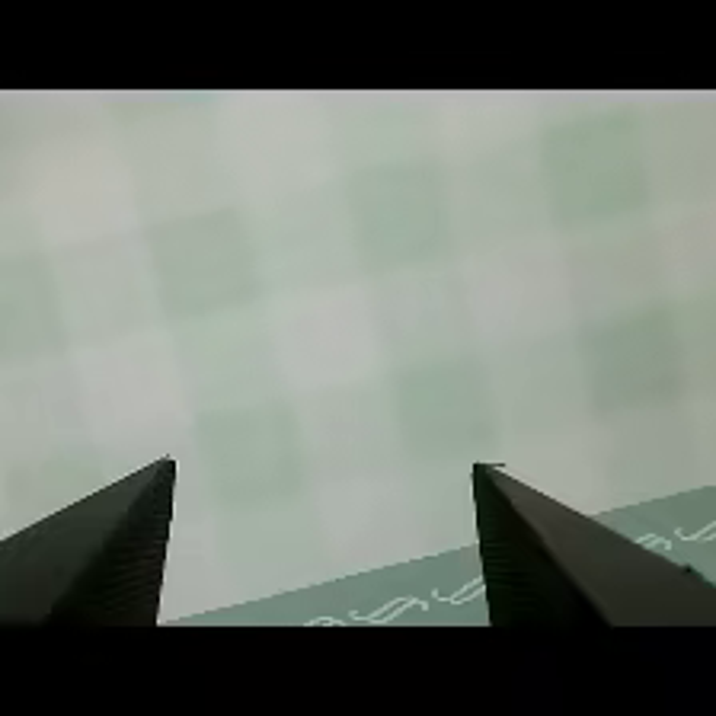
Query: Need depth of the spot at pixel (401, 465) from the camera. Answer in m.
Result: 0.312 m
Query: Need depth of the spot at pixel (650, 426) from the camera. Answer in m.
Result: 0.315 m
Query: Need depth of the spot at pixel (241, 126) from the camera. Answer in m.
Result: 0.292 m
Query: Need depth of the spot at pixel (276, 257) from the camera. Answer in m.
Result: 0.300 m
Query: Need depth of the spot at pixel (417, 580) from the camera. Answer in m.
Result: 0.318 m
Query: Need depth of the spot at pixel (234, 490) from the camera. Answer in m.
Result: 0.310 m
Query: How far is the spot at pixel (334, 583) from me, looking through this camera (m)?
Result: 0.317 m
